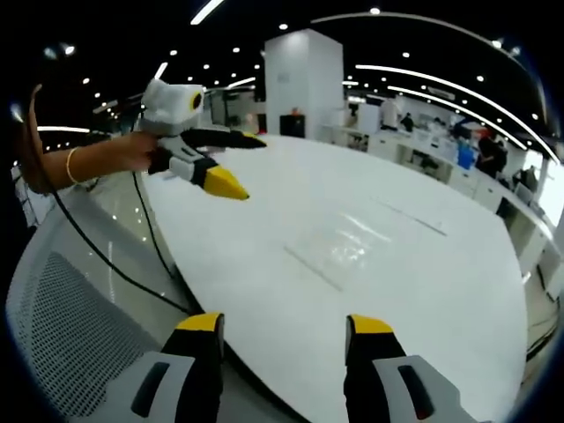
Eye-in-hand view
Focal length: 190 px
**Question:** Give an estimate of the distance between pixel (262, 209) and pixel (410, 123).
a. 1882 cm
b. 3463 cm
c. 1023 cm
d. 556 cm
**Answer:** d. 556 cm

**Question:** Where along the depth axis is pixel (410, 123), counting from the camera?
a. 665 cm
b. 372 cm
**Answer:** b. 372 cm

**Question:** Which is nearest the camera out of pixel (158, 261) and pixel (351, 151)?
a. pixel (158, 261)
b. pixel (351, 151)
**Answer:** a. pixel (158, 261)

